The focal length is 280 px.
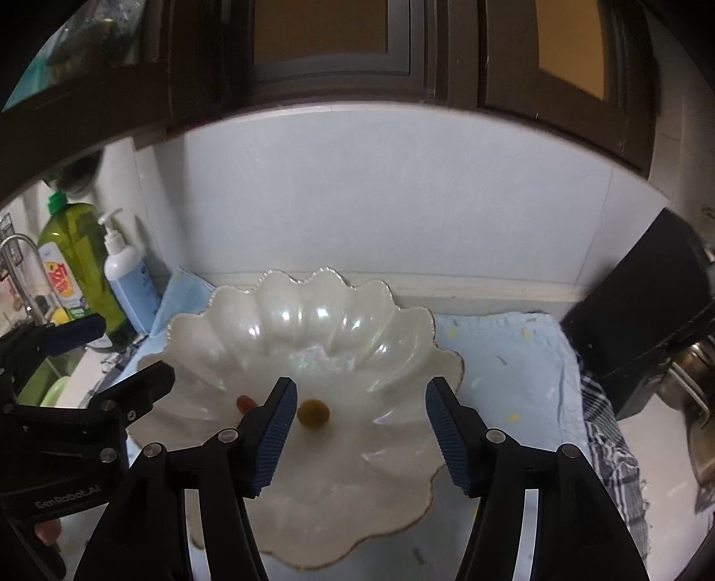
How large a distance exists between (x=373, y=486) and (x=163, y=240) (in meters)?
0.372

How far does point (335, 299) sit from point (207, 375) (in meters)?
0.163

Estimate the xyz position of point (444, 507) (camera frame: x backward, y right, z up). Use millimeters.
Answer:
(-169, 66, -158)

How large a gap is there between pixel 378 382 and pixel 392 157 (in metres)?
0.216

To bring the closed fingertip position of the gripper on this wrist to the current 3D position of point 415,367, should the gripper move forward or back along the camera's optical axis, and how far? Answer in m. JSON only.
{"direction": "forward", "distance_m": 0.108}

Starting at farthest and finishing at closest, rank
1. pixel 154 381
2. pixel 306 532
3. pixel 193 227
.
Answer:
pixel 193 227, pixel 306 532, pixel 154 381

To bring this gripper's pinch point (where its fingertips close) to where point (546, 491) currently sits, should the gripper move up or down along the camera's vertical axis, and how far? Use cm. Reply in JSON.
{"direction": "down", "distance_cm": 1.8}

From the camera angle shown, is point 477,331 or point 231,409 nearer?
point 231,409

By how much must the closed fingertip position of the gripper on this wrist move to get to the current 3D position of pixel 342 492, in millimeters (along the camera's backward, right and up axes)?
(-47, -15, -104)

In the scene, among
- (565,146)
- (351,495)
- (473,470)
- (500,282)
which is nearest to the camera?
(473,470)

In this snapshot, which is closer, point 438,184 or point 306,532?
point 306,532

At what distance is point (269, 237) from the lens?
0.959 ft

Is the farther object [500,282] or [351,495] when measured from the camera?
[500,282]

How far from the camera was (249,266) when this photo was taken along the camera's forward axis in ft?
1.044

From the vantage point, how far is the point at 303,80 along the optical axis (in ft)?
0.929

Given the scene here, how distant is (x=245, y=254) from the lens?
1.008 feet

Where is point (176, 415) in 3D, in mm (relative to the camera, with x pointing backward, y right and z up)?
(-199, -171, -99)

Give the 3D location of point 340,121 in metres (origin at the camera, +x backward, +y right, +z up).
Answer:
(-0.211, -0.020, 0.171)

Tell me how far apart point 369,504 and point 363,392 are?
11.3 cm

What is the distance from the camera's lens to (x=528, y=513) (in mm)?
151

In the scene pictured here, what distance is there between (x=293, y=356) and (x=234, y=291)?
9.9cm

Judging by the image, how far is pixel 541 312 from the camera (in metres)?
0.319

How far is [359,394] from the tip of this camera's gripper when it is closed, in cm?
12.9

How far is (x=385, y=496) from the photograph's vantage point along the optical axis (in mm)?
154

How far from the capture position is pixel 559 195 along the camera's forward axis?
23.7cm

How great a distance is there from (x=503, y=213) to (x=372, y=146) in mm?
158

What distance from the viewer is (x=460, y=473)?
7.0 centimetres
